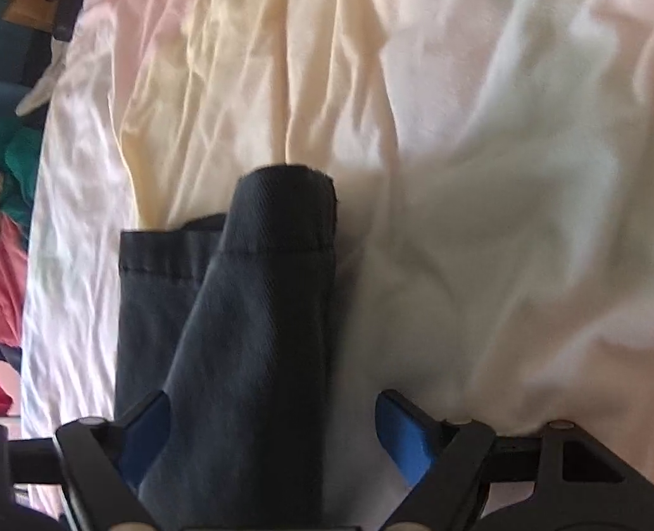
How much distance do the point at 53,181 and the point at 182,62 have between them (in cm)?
30.5

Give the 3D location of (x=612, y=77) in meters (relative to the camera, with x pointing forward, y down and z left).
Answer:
(0.115, -0.057, -0.087)

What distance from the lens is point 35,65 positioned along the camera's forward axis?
144.5 cm

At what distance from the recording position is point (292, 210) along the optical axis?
0.14m

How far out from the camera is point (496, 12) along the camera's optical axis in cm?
14.3

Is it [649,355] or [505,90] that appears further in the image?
[505,90]

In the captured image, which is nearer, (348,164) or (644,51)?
(644,51)

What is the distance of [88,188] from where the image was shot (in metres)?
0.41

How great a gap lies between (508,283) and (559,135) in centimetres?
4.9

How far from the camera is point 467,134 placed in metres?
0.15

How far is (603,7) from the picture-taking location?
11.3 cm

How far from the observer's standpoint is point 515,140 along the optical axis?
0.14 meters

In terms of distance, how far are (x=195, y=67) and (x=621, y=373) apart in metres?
0.29

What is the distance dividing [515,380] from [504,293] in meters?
0.03

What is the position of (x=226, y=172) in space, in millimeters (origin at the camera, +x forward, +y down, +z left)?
(248, -51, 53)

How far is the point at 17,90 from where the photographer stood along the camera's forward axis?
1397 millimetres

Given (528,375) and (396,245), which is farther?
(396,245)
